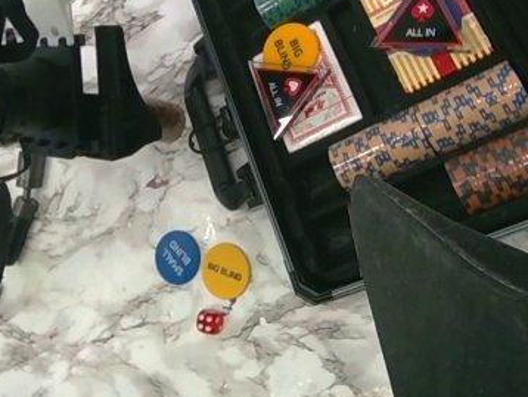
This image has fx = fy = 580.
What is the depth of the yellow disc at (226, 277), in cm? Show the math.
Actual span ≈ 4.6 cm
Endpoints: (226, 244), (226, 298)
Span in the image = 298 - 244 = 54 px
Distance from the camera = focal length * actual span / span in the image = 580 * 4.6 / 54 = 49.4 cm
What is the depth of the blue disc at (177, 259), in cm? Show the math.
Actual span ≈ 4.8 cm
Endpoints: (177, 230), (177, 284)
Span in the image = 284 - 230 = 54 px
Distance from the camera = focal length * actual span / span in the image = 580 * 4.8 / 54 = 51.6 cm
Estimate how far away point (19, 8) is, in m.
0.344
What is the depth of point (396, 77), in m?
0.434
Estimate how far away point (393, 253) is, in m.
0.116
